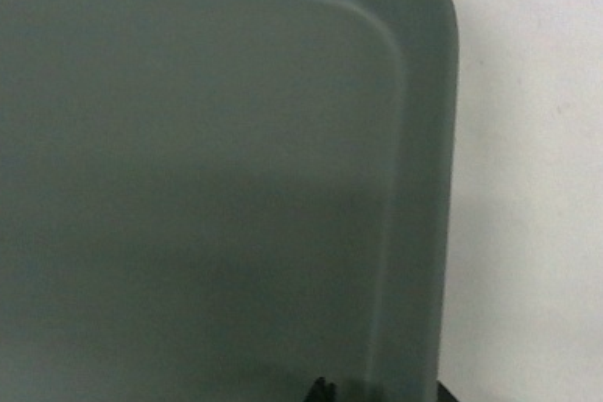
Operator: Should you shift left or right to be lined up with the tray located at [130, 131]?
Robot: left
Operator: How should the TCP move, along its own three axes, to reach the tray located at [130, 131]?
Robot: left: 4.6 cm, up: 3.0 cm, forward: 4.4 cm
